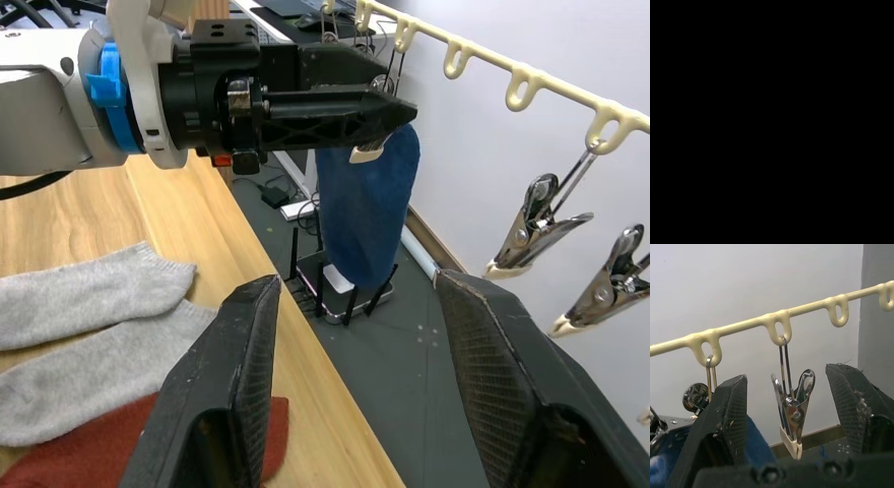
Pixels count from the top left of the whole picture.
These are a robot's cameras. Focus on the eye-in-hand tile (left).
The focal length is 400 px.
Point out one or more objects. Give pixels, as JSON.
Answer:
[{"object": "blue sock", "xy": [368, 203]}]

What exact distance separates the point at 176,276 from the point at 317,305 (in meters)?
0.752

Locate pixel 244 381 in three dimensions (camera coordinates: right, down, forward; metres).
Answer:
(-0.013, 0.023, 0.064)

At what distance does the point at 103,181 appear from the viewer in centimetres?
48.3

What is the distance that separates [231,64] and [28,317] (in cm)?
30.0

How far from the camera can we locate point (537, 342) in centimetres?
6.6

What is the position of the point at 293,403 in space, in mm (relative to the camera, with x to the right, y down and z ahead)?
(-25, 133, 324)

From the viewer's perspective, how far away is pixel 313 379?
34.1cm

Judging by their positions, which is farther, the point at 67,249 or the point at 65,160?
the point at 67,249

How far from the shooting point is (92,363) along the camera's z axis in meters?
0.308

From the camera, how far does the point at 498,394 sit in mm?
69

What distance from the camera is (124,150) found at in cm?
19.4

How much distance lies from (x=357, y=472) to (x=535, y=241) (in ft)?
0.690

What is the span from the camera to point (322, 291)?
3.633ft

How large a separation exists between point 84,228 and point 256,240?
0.600 ft

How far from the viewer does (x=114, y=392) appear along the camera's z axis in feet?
0.955

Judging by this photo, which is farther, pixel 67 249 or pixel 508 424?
pixel 67 249

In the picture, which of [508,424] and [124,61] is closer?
[508,424]
